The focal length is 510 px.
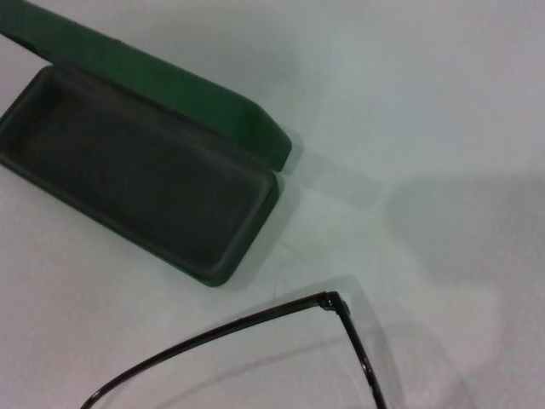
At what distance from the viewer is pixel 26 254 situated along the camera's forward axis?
0.851 feet

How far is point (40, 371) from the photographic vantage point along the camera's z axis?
0.24 m

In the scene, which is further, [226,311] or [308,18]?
[308,18]

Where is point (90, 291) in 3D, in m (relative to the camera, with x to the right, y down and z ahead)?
(-0.090, 0.041, 0.248)

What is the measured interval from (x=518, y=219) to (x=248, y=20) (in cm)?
17.8

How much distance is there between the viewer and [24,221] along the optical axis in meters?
0.27

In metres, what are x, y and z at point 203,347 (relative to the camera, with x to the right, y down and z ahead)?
(-0.034, 0.063, 0.231)

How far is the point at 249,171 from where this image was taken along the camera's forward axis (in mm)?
251

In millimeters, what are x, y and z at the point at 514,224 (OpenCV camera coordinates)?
(106, 8, 233)

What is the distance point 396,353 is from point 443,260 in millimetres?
46

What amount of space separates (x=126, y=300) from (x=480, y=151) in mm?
182

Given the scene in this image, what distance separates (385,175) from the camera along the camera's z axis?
25.0cm

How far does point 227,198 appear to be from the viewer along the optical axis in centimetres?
24.9

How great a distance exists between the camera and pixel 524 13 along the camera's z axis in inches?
10.73

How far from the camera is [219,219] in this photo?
0.805ft

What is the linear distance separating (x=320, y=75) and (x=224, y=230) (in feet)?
0.33

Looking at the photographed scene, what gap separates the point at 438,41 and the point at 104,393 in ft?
0.78

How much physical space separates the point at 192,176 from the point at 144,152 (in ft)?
0.10

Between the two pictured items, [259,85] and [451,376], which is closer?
[451,376]

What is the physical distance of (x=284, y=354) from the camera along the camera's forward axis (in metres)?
0.23
